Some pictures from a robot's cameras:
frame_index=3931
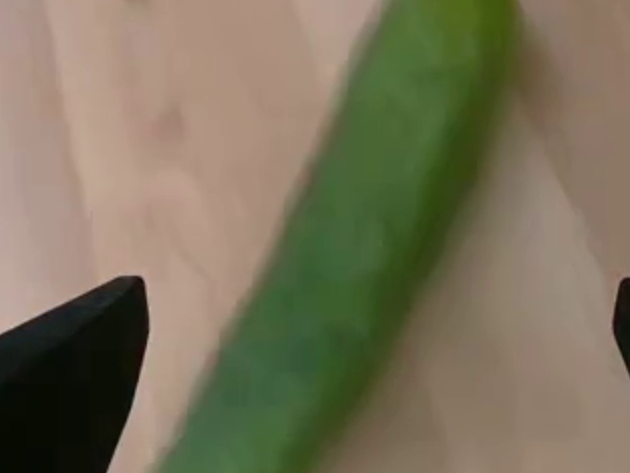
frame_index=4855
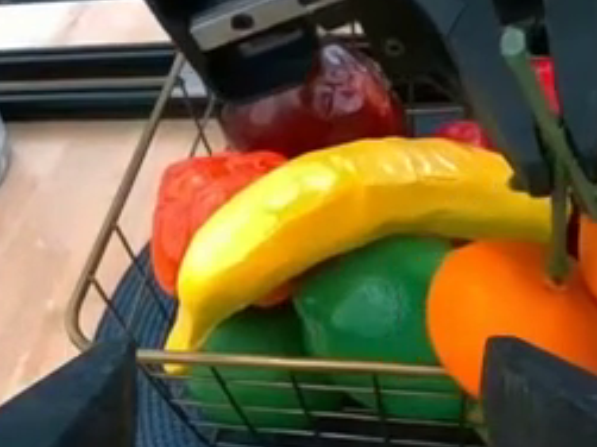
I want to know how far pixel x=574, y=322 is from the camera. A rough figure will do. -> 174mm.
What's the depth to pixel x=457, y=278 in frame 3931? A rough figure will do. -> 157mm.
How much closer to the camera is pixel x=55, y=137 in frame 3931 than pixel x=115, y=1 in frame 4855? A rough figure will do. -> 471mm.
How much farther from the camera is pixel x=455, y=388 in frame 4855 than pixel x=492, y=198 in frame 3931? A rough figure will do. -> 111mm.
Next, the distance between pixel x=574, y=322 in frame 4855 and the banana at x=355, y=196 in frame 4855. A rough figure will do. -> 106mm.
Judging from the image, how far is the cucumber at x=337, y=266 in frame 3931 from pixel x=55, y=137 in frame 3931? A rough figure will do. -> 143mm.
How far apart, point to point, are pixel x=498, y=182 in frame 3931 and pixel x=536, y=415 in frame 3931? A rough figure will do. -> 54mm.
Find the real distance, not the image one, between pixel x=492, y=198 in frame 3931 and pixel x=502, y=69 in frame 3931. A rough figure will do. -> 33mm.
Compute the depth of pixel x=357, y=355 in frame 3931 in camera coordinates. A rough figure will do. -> 135mm.
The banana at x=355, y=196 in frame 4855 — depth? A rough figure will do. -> 266mm.
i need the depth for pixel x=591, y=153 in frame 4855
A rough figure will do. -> 144mm.
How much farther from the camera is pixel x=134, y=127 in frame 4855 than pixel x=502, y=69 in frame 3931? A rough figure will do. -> 429mm.
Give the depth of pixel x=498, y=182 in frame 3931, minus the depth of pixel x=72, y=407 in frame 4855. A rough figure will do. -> 77mm.
